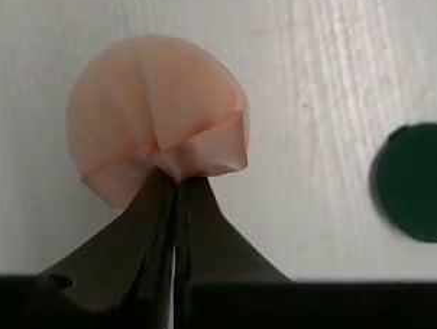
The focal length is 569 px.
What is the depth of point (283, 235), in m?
0.26
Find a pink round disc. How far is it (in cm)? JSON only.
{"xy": [135, 112], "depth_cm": 14.3}
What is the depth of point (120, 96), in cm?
14.4
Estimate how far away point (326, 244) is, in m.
0.26
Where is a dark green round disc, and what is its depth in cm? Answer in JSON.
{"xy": [432, 180], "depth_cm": 25.1}
